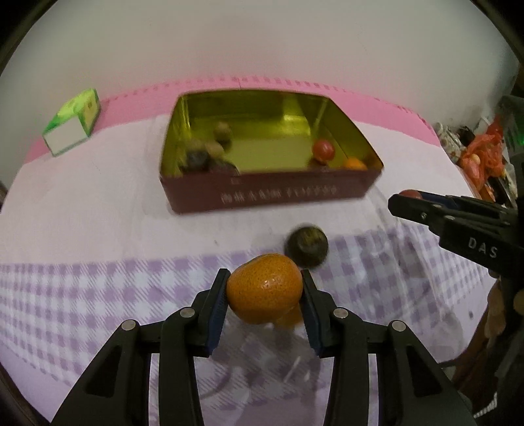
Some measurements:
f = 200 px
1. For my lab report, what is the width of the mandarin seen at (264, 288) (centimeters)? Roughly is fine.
Around 4 centimeters across.
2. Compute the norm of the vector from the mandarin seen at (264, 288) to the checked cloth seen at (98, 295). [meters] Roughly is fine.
Straight line: 0.17 meters.
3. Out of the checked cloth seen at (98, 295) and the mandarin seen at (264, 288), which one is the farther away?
The checked cloth is the farther one.
